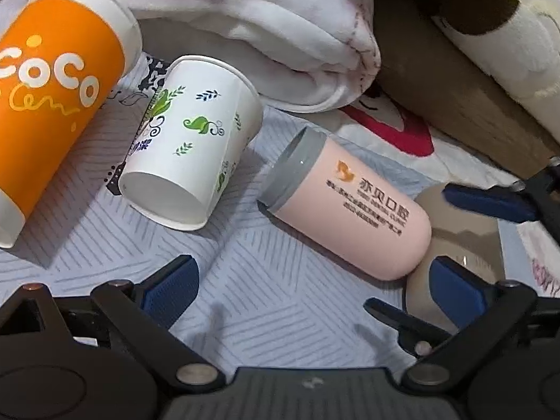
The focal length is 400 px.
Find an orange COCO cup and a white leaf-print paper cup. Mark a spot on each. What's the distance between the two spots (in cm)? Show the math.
Orange COCO cup: pixel (26, 106), depth ≈ 13.8 cm
White leaf-print paper cup: pixel (195, 143), depth ≈ 18.8 cm
Gap in the image plane ≈ 6.9 cm
Depth gap = 18.8 - 13.8 = 5.0 cm
Distance = √(gap in the image plane² + depth gap²) = √(6.9² + 5.0²) = 8.5 cm
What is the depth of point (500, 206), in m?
0.196
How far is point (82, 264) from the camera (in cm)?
17.4
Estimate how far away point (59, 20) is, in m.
0.159
